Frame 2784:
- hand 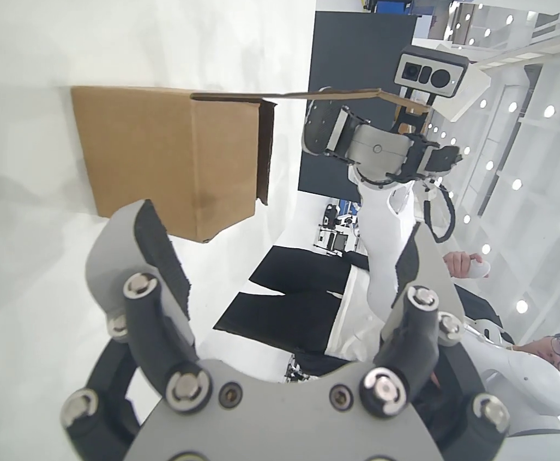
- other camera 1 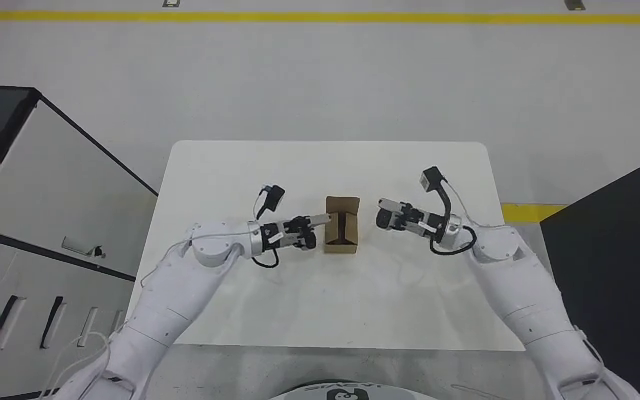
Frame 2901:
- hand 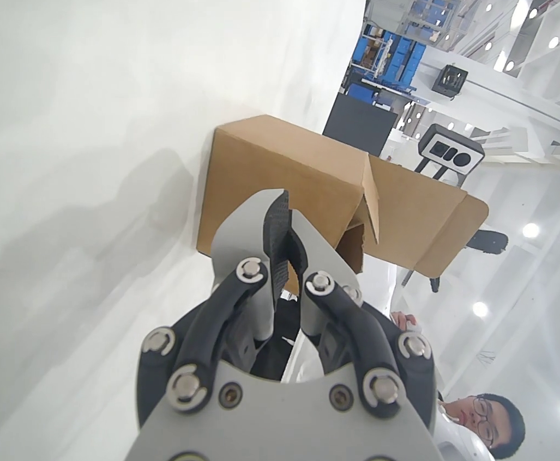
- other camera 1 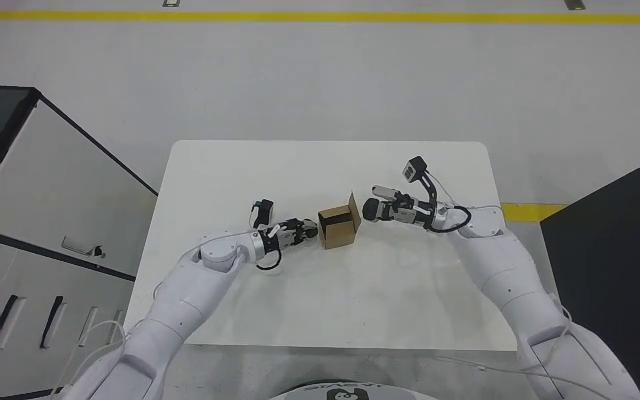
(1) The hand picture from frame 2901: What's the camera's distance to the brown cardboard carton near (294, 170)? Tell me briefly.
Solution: Somewhere near 132 mm.
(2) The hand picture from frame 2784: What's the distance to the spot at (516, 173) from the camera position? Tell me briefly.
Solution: Close to 5621 mm.
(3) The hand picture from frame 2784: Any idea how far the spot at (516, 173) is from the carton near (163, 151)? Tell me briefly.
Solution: ~7906 mm
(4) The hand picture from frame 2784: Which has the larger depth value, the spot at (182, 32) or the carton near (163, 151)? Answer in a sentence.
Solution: The spot at (182, 32) is more distant.
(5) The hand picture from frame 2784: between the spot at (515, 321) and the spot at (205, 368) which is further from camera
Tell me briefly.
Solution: Looks like the spot at (515, 321).
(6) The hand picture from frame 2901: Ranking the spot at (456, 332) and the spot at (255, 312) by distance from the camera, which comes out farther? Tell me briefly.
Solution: Farther: the spot at (456, 332)
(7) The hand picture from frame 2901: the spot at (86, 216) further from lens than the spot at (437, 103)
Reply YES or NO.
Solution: NO
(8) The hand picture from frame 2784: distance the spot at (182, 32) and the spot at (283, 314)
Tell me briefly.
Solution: Around 845 mm, point to point.
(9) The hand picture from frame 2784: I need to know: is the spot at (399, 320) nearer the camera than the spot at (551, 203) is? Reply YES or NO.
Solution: YES
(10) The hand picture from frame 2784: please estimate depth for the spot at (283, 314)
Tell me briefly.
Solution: 908 mm or so.
